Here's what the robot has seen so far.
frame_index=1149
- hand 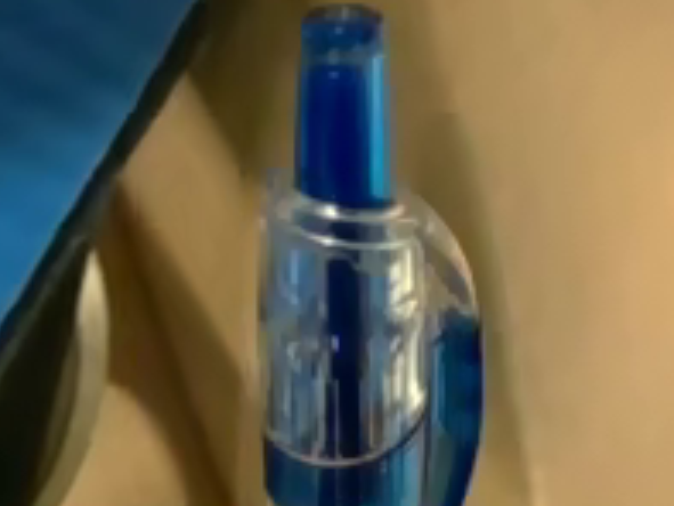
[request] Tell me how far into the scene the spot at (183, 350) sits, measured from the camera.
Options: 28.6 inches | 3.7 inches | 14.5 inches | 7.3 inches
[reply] 7.3 inches
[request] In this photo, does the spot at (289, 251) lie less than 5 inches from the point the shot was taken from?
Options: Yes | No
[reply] Yes
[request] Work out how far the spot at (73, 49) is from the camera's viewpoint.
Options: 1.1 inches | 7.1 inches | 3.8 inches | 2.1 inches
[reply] 3.8 inches
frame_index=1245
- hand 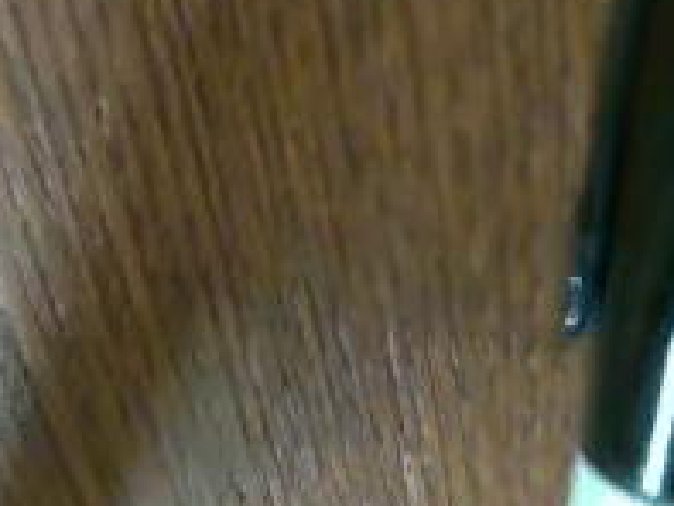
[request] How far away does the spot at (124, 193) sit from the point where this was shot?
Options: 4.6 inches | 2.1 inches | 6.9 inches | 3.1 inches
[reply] 3.1 inches
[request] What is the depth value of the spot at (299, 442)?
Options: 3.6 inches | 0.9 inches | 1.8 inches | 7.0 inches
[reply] 3.6 inches
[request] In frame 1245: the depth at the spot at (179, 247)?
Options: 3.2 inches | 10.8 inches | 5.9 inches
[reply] 3.2 inches
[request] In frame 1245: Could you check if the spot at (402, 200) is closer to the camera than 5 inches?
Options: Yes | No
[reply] Yes
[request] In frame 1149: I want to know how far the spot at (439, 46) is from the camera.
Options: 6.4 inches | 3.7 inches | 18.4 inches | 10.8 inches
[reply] 3.7 inches
